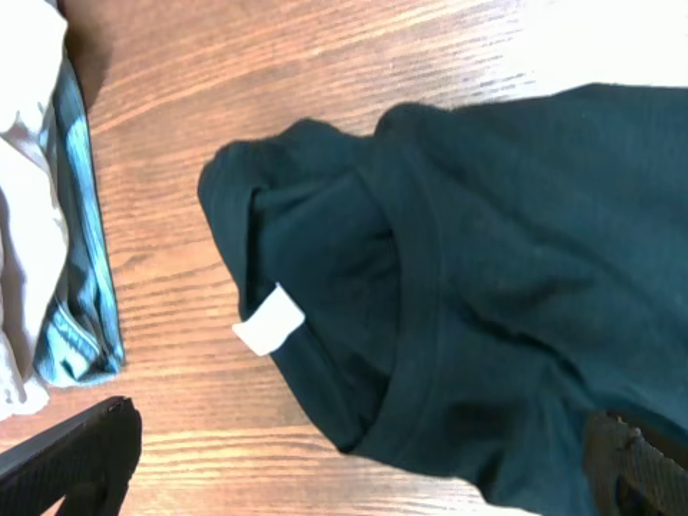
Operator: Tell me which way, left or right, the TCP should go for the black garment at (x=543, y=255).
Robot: right
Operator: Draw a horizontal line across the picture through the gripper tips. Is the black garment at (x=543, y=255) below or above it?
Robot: above
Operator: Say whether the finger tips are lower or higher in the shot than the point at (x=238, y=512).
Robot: higher
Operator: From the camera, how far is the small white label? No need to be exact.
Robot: 268 millimeters
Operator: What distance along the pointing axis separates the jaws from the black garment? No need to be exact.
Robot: 140 millimeters
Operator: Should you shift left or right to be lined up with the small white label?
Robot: left
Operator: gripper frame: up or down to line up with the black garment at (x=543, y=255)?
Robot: down
